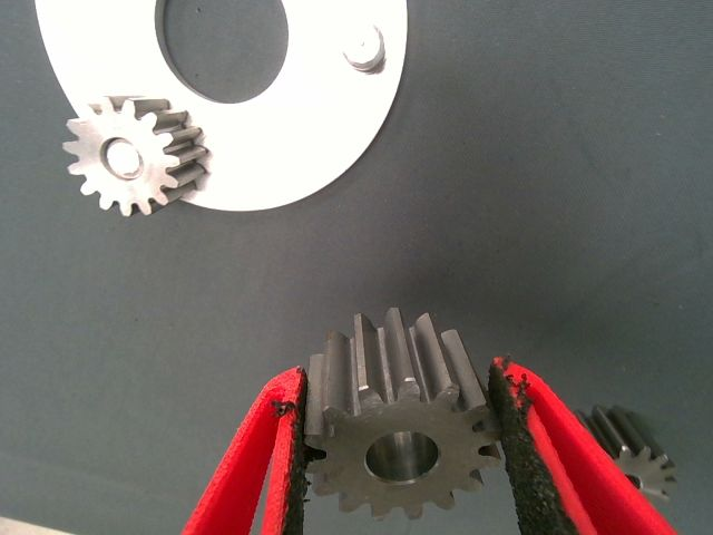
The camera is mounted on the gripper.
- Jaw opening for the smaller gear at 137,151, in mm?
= 42
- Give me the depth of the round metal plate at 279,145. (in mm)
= 171
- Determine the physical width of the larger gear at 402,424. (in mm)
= 36
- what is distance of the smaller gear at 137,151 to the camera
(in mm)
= 146
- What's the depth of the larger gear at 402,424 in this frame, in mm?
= 83
